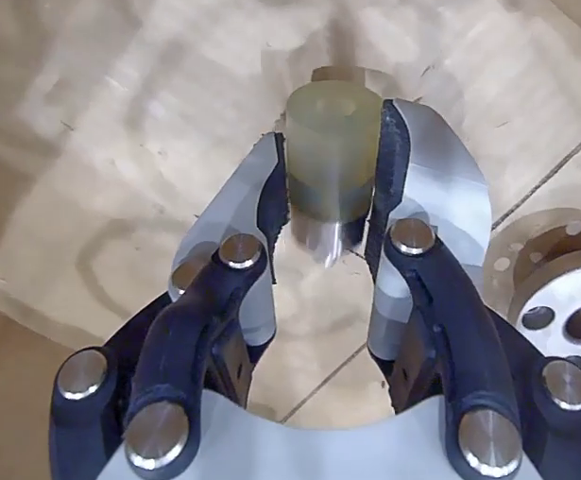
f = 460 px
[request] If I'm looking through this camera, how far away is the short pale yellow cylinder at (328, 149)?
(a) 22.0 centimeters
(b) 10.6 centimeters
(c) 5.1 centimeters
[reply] b
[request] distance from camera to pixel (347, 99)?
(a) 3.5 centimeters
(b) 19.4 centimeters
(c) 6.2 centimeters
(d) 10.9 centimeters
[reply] d
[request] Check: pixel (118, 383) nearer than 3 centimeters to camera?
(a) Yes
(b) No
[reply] b
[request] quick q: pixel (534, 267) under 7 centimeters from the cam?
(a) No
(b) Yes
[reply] a
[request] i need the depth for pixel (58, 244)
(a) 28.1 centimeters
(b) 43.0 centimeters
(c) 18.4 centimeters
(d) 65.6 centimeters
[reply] c
